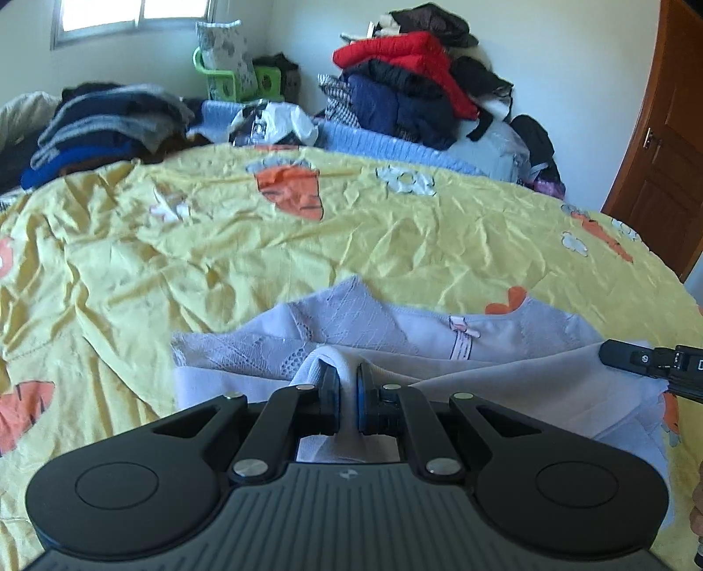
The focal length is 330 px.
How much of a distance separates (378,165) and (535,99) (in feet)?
5.420

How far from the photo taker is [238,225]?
300 millimetres

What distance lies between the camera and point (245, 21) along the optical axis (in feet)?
5.524

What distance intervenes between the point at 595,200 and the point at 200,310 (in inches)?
85.42

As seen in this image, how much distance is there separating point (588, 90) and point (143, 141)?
208.1 centimetres

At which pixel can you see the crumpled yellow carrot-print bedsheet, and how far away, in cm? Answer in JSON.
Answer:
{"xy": [264, 246], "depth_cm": 28.8}

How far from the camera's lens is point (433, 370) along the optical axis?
183 mm

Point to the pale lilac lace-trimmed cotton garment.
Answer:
(373, 325)

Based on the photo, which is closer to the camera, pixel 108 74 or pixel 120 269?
pixel 120 269

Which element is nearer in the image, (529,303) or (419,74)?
(529,303)

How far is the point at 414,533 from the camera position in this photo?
4.3cm

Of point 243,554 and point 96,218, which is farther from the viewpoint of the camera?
point 96,218

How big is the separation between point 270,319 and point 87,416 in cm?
14.1

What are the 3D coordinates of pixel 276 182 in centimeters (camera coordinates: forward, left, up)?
(40.1, 9.2, 14.1)

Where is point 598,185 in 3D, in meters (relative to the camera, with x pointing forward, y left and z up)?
(1.479, -1.512, 0.645)

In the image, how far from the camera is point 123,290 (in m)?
0.216

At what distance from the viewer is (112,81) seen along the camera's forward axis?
1.157m

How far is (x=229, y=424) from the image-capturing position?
78mm

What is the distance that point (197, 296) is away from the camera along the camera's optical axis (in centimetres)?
22.8
